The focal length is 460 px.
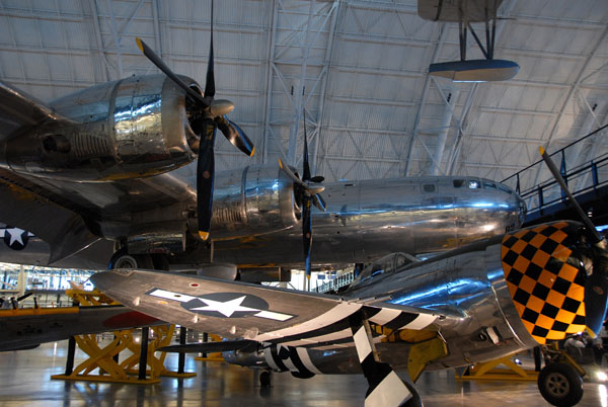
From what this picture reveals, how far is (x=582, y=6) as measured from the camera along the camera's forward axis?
21641 millimetres

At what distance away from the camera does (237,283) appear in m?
3.74

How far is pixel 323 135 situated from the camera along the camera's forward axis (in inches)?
1021

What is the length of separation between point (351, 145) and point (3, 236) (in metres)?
18.7

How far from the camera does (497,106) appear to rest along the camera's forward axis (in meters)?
25.5

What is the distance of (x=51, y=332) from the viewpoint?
6.86 meters

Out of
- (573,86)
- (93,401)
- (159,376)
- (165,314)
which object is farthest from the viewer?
(573,86)

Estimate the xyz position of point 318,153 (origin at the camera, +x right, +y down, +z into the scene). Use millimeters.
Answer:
(852, -2907, 26641)

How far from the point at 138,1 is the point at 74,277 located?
119ft

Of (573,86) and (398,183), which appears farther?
(573,86)

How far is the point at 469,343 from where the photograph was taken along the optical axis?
539 centimetres

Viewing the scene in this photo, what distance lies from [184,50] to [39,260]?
13.1 metres

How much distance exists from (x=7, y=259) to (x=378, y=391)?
38.5ft

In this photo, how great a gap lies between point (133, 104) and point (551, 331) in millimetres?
5651

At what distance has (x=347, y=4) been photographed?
21156mm

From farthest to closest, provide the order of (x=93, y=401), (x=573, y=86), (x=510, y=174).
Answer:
(x=510, y=174)
(x=573, y=86)
(x=93, y=401)

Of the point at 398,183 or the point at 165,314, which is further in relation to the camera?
the point at 398,183

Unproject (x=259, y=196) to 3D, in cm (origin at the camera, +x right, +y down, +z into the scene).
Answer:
(-81, -12, 841)

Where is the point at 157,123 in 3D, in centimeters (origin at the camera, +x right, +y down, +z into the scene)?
(-189, -104, 593)

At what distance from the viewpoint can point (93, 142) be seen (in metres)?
5.90

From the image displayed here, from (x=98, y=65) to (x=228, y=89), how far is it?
6.20 meters

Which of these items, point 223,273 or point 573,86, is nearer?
point 223,273

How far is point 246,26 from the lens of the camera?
21.5 metres
